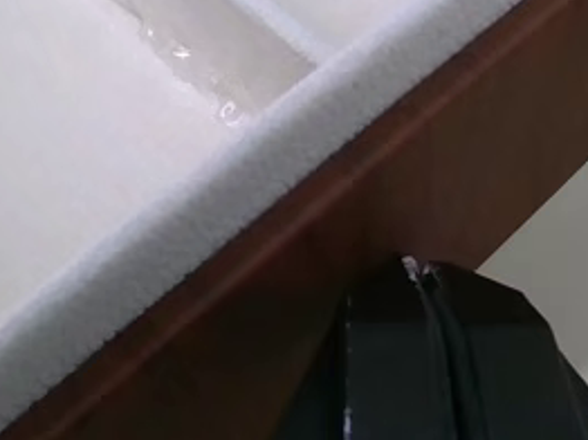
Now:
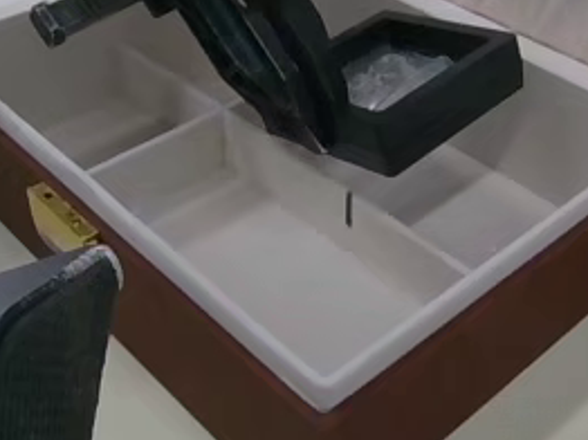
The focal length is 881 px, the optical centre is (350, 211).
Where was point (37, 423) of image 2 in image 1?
on the gripper
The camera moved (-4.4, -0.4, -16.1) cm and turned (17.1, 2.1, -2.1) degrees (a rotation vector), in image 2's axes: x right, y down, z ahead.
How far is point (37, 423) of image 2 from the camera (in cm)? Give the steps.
Match in image 1: it moves with the camera, so can't triangulate
Estimated depth ≈ 7.8 cm
